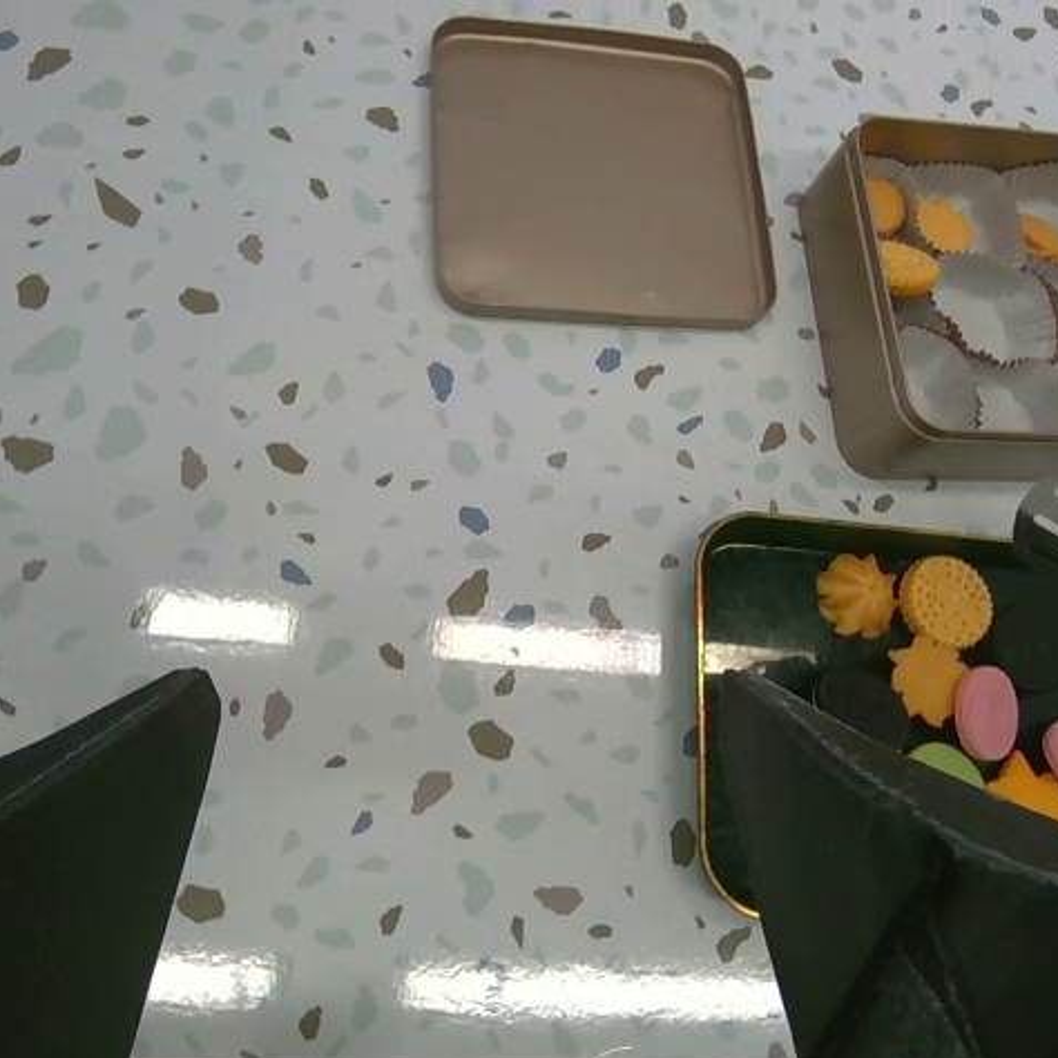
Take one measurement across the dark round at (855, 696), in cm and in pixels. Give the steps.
Real span: about 4.6 cm
Edge pixels: (822, 678), (910, 726)
Apparent span = sqrt((910 - 822)^2 + (726 - 678)^2) = 100 px
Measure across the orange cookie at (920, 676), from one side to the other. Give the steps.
Real span: about 3.3 cm
Edge pixels: (895, 665), (956, 693)
Apparent span = sqrt((956 - 895)^2 + (693 - 665)^2) = 67 px
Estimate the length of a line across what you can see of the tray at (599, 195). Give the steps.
Real span: about 18.8 cm
Edge pixels: (433, 165), (758, 180)
Apparent span = sqrt((758 - 433)^2 + (180 - 165)^2) = 325 px
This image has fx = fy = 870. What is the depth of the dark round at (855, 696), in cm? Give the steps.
Depth = focal length * real span / apparent span = 870 * 4.6 / 100 = 40.0 cm
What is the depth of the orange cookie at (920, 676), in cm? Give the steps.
Depth = focal length * real span / apparent span = 870 * 3.3 / 67 = 42.9 cm
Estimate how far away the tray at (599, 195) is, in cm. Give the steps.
Depth = focal length * real span / apparent span = 870 * 18.8 / 325 = 50.3 cm
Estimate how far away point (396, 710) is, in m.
0.383
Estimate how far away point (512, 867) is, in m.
0.373
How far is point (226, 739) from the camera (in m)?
0.367
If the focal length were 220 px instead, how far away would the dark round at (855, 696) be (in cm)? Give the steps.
Depth = focal length * real span / apparent span = 220 * 4.6 / 100 = 10.1 cm
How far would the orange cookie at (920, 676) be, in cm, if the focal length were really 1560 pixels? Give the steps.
Depth = focal length * real span / apparent span = 1560 * 3.3 / 67 = 76.8 cm
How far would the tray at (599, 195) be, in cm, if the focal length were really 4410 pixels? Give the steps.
Depth = focal length * real span / apparent span = 4410 * 18.8 / 325 = 255.1 cm
